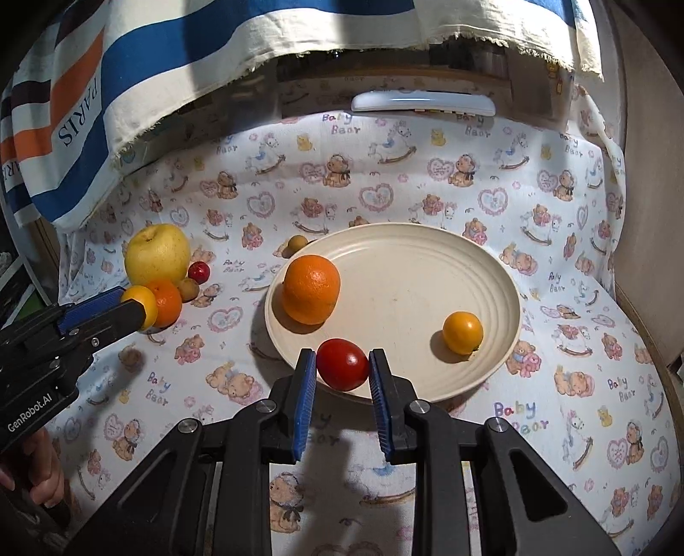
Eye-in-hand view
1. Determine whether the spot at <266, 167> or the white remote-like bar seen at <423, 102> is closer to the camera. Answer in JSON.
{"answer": "white remote-like bar seen at <423, 102>"}
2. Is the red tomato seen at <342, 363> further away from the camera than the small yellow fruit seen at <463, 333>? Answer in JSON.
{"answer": false}
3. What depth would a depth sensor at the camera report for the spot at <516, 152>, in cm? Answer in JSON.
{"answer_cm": 20.3}
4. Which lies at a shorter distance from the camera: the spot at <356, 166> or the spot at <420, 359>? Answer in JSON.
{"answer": "spot at <420, 359>"}
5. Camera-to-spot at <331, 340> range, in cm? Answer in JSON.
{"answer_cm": 12.5}
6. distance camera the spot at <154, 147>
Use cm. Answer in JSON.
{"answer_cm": 25.7}
